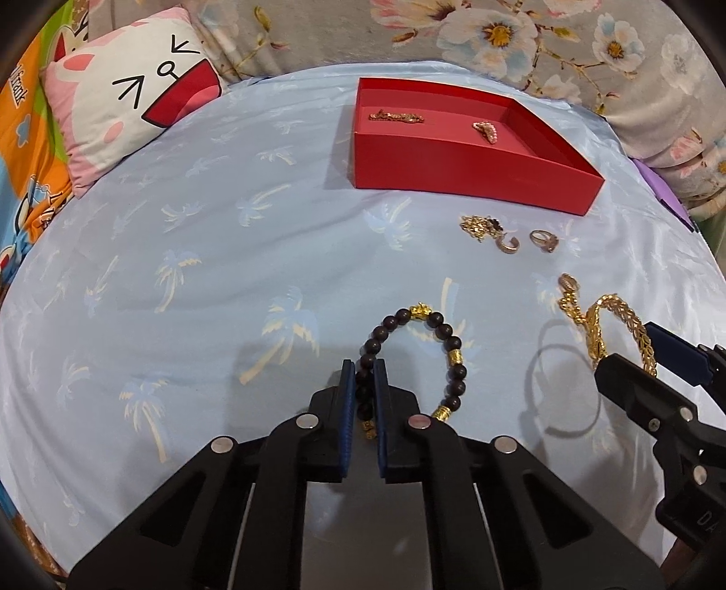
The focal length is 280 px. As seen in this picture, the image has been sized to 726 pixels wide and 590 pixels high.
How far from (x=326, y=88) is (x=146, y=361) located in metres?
0.47

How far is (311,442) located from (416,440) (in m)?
0.03

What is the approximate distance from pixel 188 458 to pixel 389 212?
20.0cm

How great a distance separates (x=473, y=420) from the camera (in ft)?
0.38

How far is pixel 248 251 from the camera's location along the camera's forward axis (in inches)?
6.85

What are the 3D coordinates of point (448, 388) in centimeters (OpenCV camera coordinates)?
(4.1, 4.6, 12.6)

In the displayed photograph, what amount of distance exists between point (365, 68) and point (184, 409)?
0.61m

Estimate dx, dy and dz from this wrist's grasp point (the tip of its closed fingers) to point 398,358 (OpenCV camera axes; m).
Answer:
(0.018, -0.003, 0.005)

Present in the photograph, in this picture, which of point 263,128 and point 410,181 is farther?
point 263,128

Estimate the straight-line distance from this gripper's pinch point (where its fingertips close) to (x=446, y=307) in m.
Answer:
0.06

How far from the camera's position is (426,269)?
0.552 ft

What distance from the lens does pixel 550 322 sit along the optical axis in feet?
0.48

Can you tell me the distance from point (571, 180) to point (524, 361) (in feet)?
0.60

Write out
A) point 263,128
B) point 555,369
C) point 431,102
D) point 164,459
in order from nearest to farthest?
1. point 164,459
2. point 555,369
3. point 263,128
4. point 431,102

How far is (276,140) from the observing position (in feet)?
0.91

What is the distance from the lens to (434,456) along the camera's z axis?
0.208 feet

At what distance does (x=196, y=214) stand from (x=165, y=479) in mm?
198

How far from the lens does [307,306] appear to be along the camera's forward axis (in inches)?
5.95

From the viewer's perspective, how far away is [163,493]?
0.139 feet

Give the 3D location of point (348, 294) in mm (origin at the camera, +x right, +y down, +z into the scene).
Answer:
(-8, 0, 156)

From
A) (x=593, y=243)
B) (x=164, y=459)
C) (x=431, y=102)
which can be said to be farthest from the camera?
(x=431, y=102)

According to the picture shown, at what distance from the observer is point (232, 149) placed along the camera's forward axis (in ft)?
0.89

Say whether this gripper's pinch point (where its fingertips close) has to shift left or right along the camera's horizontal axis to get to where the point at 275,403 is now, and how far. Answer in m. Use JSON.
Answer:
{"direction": "left", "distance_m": 0.041}

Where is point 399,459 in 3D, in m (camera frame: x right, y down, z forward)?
(0.010, 0.046, 0.068)

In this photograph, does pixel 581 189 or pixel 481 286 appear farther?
pixel 581 189

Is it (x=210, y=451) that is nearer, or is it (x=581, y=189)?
(x=210, y=451)

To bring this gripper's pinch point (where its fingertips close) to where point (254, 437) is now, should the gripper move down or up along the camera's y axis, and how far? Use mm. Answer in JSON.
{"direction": "down", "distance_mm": 31}
